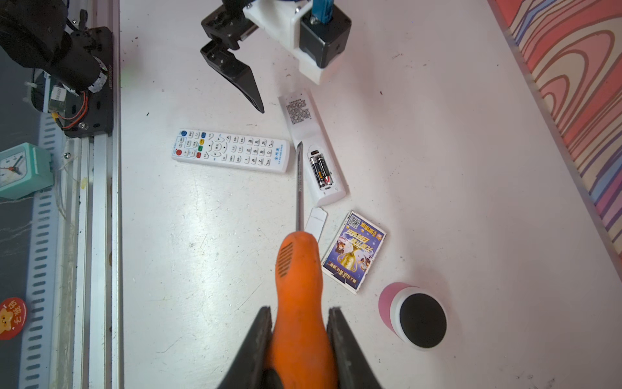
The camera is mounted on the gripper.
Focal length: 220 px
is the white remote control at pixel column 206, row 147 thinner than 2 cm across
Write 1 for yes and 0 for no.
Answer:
0
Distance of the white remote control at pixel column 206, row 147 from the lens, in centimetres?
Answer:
33.6
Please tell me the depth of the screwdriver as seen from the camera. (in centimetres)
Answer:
6.6
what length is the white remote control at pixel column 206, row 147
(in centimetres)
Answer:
17.9
